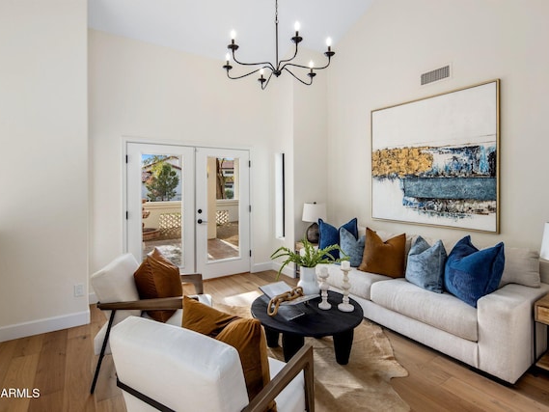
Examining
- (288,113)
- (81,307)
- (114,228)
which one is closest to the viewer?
(81,307)

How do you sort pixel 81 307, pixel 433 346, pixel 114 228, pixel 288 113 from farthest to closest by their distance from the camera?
pixel 288 113
pixel 114 228
pixel 81 307
pixel 433 346

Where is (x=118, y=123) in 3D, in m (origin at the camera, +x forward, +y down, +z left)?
(3.94, -1.04, 1.96)

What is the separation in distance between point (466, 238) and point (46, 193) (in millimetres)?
3984

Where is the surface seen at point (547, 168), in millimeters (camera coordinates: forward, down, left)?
(2697, -330, -2402)

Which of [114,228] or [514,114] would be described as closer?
[514,114]

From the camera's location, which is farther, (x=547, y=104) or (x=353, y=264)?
(x=353, y=264)

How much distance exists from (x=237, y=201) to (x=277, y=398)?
367 cm

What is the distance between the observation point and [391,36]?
158 inches

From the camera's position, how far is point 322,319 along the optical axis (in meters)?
2.29

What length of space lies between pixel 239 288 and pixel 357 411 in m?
2.59

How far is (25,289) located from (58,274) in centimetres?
28

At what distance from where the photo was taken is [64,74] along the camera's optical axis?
3.09m

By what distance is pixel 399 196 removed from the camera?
3897mm

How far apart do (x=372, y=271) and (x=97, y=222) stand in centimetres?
331

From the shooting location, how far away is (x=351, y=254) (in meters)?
3.63

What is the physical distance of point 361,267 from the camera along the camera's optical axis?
3.43m

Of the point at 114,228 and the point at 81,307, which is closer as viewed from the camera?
the point at 81,307

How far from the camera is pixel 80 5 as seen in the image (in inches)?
124

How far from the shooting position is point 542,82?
271cm

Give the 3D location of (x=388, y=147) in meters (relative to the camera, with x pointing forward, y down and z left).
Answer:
(4.04, -0.77, -1.49)

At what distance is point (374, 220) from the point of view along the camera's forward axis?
168 inches

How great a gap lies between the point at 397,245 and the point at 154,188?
3.16 m
